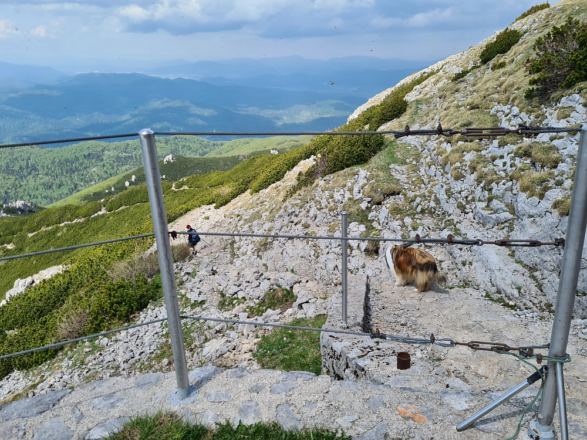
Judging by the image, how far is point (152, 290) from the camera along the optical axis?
10812 millimetres

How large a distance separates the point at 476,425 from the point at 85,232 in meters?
29.1

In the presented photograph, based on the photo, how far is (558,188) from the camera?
8180mm

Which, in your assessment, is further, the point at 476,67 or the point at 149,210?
the point at 149,210

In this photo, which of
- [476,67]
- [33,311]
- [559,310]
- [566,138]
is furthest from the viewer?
[476,67]

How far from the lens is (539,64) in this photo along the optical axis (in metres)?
13.6

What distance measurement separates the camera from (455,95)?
1789 centimetres

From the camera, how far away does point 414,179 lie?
40.7 ft

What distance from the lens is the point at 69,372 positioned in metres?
8.12

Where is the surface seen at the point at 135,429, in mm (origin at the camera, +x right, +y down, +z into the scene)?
(-1292, 1714, 3111)

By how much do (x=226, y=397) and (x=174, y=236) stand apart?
1561mm

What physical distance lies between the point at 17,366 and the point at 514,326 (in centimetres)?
1118

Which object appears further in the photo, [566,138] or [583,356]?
[566,138]

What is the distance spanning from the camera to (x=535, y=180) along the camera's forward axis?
342 inches

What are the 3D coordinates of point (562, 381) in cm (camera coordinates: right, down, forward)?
(188, 113, 266)

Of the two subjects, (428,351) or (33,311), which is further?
(33,311)

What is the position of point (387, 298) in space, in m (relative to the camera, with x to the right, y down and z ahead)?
(1.92, 1.62, 7.82)

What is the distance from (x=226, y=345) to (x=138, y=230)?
46.7 feet

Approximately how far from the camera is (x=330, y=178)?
14344 mm

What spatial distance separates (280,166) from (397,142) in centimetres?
600

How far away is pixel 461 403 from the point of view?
339cm

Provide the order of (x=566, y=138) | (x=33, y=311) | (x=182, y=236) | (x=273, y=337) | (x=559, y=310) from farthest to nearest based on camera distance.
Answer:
(x=182, y=236) → (x=33, y=311) → (x=566, y=138) → (x=273, y=337) → (x=559, y=310)

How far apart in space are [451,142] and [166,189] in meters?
25.5
